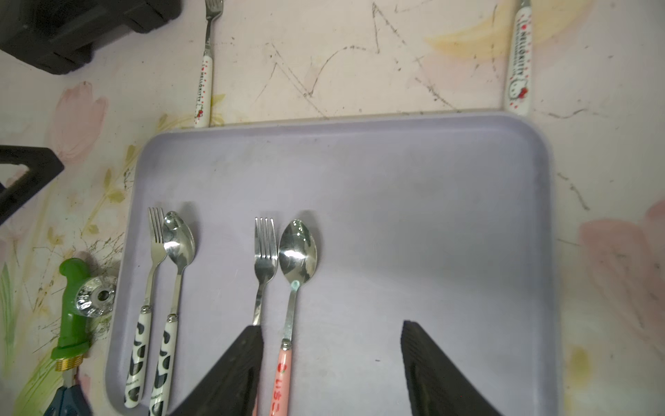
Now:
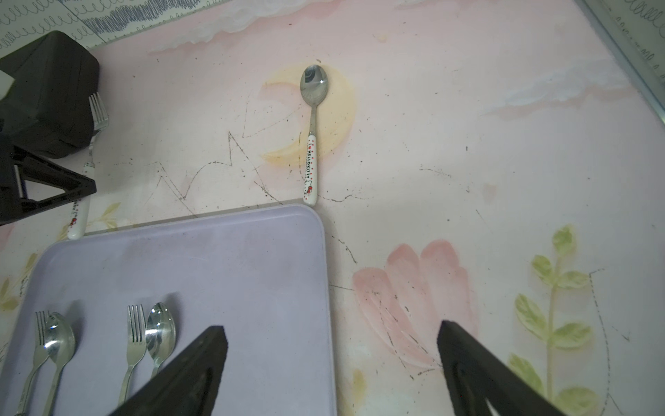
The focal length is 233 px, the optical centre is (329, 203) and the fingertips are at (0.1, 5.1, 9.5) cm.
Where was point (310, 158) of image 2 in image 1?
[524, 44]
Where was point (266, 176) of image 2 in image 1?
[436, 71]
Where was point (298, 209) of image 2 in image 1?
[498, 122]
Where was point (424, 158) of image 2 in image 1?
out of view
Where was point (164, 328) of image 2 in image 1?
[307, 253]
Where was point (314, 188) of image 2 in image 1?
[530, 92]
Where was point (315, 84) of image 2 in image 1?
out of view
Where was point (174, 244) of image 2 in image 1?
[303, 151]
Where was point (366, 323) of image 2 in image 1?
[599, 293]
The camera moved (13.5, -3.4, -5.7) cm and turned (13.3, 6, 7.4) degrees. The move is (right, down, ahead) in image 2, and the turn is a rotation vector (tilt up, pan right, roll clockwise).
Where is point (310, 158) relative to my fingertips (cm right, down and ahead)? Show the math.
Match in image 1: (524, 44)
Lens distortion: small
Corrected for the turn = (524, 44) rotated by (-13.3, -6, -7.4) degrees = (452, 104)
Parallax in x = 452 - 310 = 142 px
Pixels from centre = 452 - 329 = 123 px
Depth = (focal length · move right - pixels from centre · move ahead) / parallax = (233 · 13.5 - 123 · (-5.7)) / 142 = (3145.5 - (-701.1)) / 142 = 3846.6 / 142 = 27.1 cm
Right of the camera ≈ -2.3 cm
Down from the camera ≈ -4.9 cm
Offset = (right, down, depth) - fingertips = (-2.3, -4.9, 27.1) - (0.1, 5.1, 9.5) = (-2.4, -10.0, 17.6) cm
Between the fingers? no
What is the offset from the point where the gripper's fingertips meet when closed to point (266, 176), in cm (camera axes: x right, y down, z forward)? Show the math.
Match in image 1: (436, 71)
Lens distortion: small
Corrected for the turn = (436, 71) rotated by (-13.3, -6, -7.4) degrees = (387, 129)
Parallax in x = 387 - 266 = 121 px
Pixels from centre = 387 - 329 = 58 px
Depth = (focal length · move right - pixels from centre · move ahead) / parallax = (233 · 13.5 - 58 · (-5.7)) / 121 = (3145.5 - (-330.6)) / 121 = 3476.1 / 121 = 28.7 cm
Right of the camera ≈ -7.7 cm
Down from the camera ≈ -3.2 cm
Offset = (right, down, depth) - fingertips = (-7.7, -3.2, 28.7) - (0.1, 5.1, 9.5) = (-7.8, -8.3, 19.2) cm
Between the fingers? no
